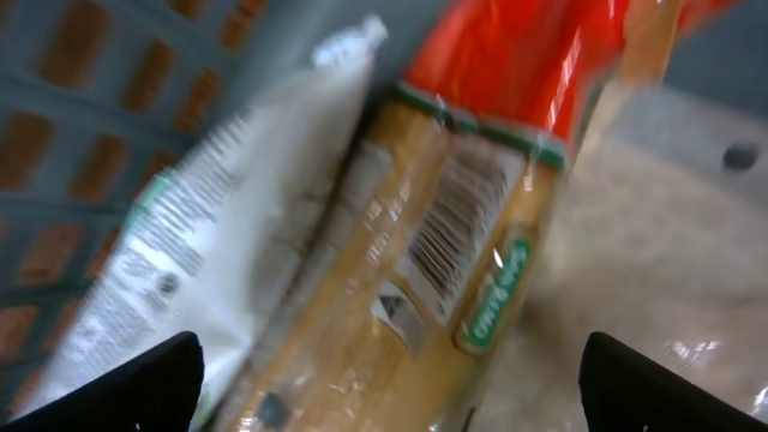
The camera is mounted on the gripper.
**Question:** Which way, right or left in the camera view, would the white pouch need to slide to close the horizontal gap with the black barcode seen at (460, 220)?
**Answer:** right

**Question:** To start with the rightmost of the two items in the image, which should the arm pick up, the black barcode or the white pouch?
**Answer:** the black barcode

